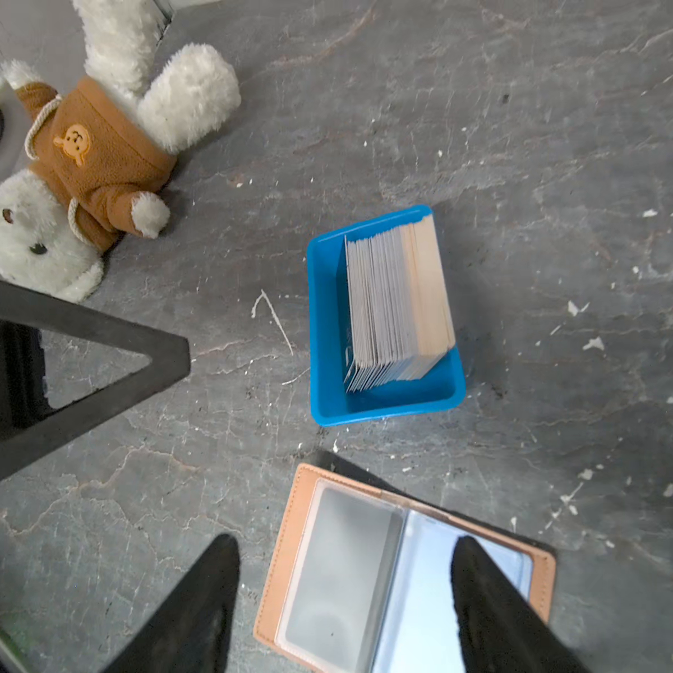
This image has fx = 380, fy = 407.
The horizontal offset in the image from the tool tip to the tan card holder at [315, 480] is nineteen millimetres to the left.
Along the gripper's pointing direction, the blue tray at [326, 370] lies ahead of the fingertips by one hundred fifty-five millimetres.
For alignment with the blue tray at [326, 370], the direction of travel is left.
